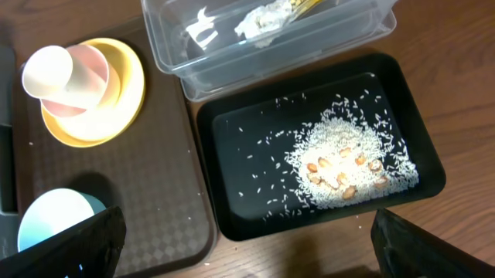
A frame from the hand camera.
With respect to the fingers, the yellow plate at [83, 131] is located on the left.
The horizontal offset in the image from the tool tip to the brown serving tray at [138, 172] is 6.5 inches to the left.
The black tray at [246, 110] lies roughly 11.2 inches from the fingertips.
